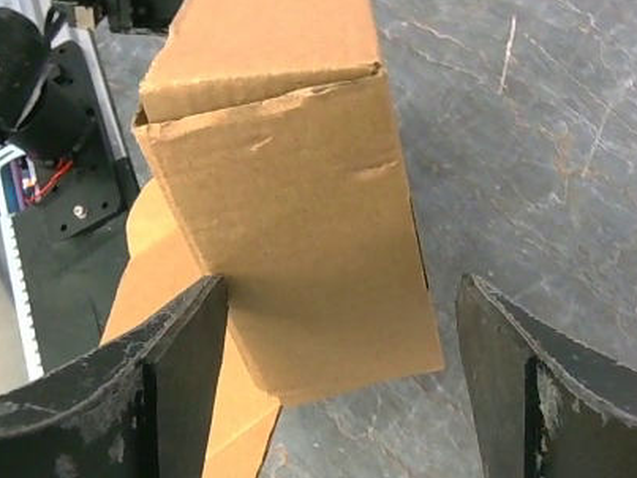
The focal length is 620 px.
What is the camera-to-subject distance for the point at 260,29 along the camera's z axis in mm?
139

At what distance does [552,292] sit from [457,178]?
104 millimetres

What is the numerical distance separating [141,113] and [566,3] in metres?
0.43

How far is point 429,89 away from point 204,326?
1.258 feet

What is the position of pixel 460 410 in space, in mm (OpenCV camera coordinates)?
(91, 109, 393)

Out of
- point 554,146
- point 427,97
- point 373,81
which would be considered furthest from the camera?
point 427,97

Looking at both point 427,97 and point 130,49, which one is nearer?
point 427,97

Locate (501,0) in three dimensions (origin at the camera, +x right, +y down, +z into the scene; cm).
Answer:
(14.5, -18.8, 47.4)

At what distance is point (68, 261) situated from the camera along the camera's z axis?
0.52m

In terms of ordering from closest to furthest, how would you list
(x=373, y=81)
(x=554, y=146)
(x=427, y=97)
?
(x=373, y=81) < (x=554, y=146) < (x=427, y=97)

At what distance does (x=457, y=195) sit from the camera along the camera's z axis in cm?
43.7

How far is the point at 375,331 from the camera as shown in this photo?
16.4 cm

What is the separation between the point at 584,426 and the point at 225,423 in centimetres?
15.3

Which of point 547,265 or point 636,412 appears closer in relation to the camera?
point 636,412

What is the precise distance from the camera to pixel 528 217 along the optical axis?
0.42m

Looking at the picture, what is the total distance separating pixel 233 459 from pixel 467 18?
1.312ft

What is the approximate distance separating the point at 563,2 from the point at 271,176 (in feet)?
1.37

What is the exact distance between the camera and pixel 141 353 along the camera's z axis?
0.10 metres

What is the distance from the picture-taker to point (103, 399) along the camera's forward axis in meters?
0.08

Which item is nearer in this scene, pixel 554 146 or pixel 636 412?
pixel 636 412

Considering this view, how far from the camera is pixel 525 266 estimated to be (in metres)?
0.41

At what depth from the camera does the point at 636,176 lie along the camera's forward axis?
0.40m

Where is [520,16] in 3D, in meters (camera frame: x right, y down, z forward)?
(0.157, -0.173, 0.465)
